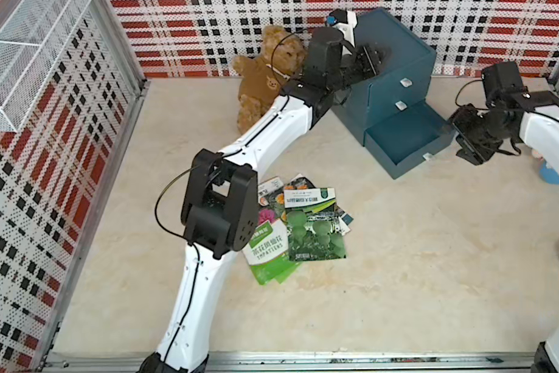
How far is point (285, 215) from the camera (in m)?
0.95
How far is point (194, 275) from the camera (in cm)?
62.2
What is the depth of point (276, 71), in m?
1.12
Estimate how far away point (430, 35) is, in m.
1.20
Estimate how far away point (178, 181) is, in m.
0.55
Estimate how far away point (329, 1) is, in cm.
110.7
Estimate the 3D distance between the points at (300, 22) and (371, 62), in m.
0.39
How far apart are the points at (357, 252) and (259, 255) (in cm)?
20.1
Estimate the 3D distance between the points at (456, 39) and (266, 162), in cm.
76.8
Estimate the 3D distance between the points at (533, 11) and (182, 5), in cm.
87.7
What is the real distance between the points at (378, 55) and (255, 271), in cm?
50.8
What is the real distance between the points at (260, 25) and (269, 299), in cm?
67.0
